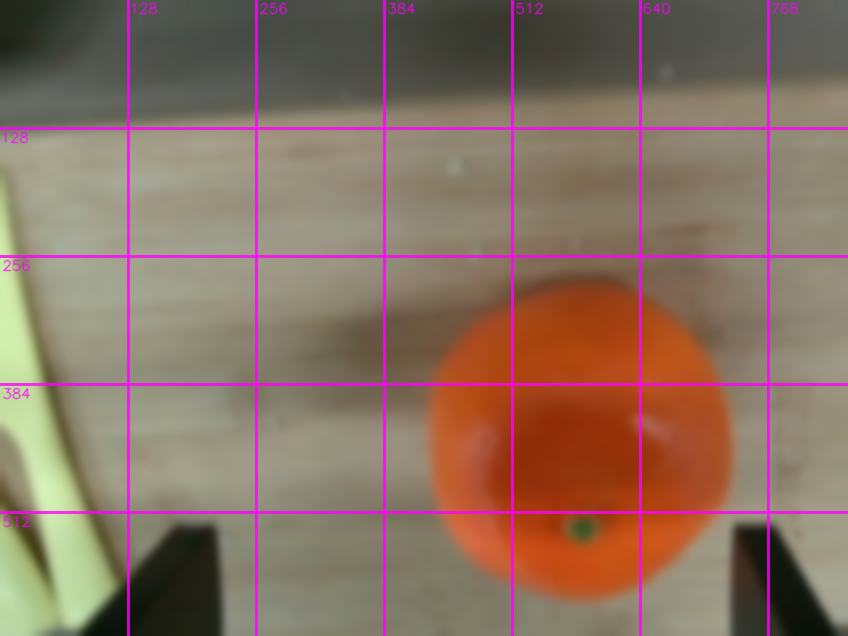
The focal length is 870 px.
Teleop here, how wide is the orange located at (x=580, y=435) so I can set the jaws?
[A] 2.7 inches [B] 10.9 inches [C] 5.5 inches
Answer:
A
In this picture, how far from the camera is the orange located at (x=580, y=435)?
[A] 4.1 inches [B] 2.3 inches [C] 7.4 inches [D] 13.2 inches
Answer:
C
